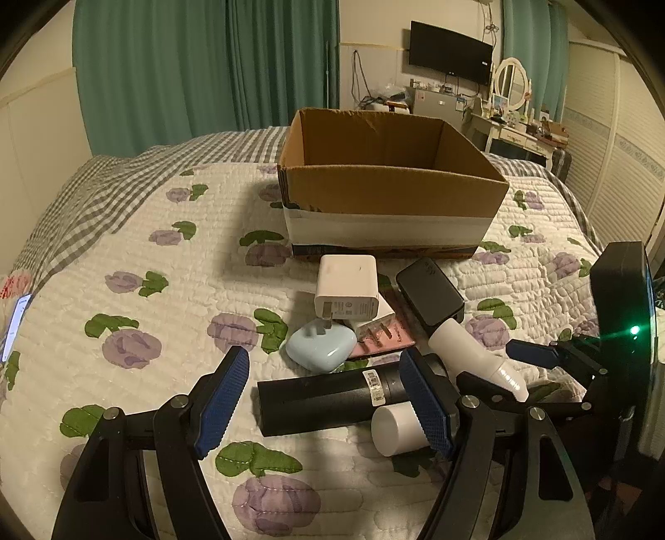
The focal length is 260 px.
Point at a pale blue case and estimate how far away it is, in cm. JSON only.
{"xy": [320, 349], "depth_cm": 18.8}
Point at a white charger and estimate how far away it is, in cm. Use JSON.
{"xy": [347, 286], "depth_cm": 19.6}
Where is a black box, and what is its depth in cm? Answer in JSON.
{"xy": [429, 295], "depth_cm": 21.4}
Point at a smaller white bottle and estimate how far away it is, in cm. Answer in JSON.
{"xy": [395, 428], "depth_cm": 13.3}
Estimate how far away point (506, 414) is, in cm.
7.0
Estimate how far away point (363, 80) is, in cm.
158.8
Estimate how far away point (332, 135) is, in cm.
31.8
